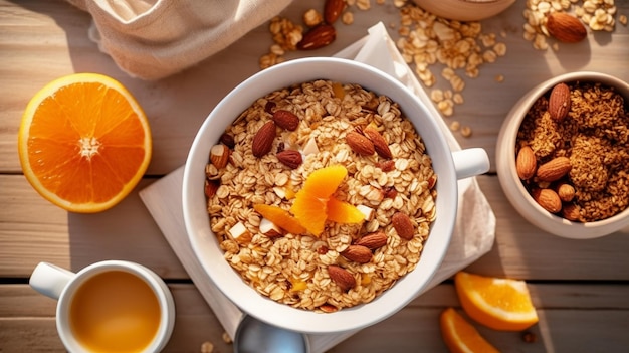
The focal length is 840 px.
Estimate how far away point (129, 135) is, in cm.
46.6
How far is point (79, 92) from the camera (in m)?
0.47
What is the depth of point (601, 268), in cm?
50.4
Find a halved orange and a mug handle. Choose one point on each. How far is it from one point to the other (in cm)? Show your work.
Halved orange: pixel (83, 142), depth ≈ 46.1 cm
Mug handle: pixel (50, 280), depth ≈ 44.4 cm
Gap across the image ≈ 7.4 cm
Depth gap = 46.1 - 44.4 = 1.7 cm
Straight-line distance = sqrt(gap across the image^2 + depth gap^2) = sqrt(7.4^2 + 1.7^2) = 7.6 cm
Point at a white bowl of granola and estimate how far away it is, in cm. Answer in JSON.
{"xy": [367, 188], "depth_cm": 41.8}
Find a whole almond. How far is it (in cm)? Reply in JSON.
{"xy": [318, 37], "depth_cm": 49.0}
